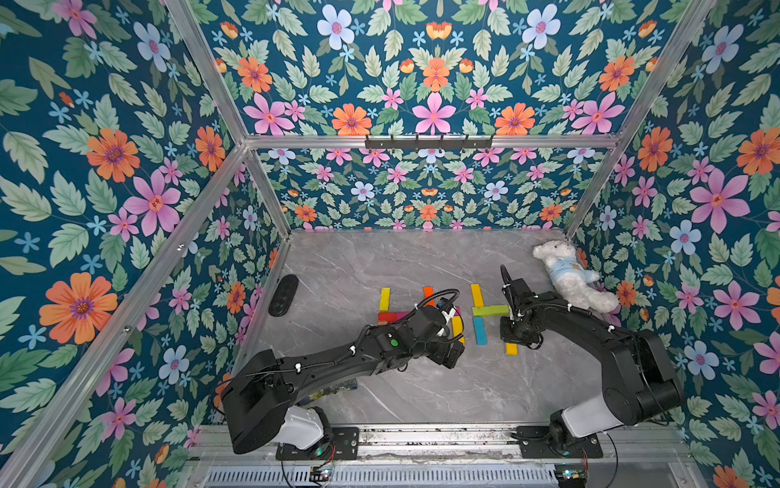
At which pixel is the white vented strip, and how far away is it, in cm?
(540, 473), 71.3 cm
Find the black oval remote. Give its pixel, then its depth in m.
(284, 296), 0.995 m
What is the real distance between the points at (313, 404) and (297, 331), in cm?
23.9
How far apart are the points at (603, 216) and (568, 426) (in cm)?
74.8
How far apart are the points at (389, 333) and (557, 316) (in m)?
0.339
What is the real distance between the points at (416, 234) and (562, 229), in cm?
61.4
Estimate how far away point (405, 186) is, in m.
1.107
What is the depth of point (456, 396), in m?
0.827
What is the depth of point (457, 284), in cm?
106.5
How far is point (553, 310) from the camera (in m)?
0.614
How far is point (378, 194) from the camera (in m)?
1.128
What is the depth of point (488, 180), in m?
1.093
